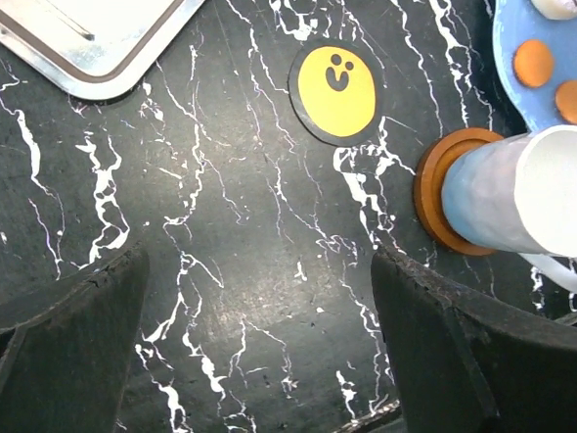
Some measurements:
With x growing to the right, is centre_x minus the white mug's x less than zero?
Answer:
yes
Should a hand pushing the white mug toward the gripper rest on its left side, camera's view?
Answer:
no
